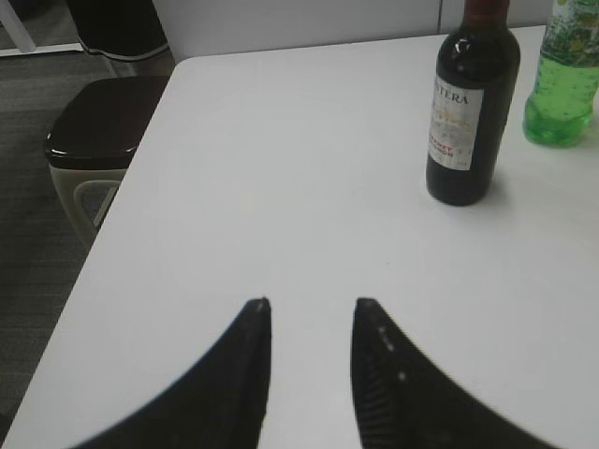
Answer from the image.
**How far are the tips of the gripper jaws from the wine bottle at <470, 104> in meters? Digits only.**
0.308

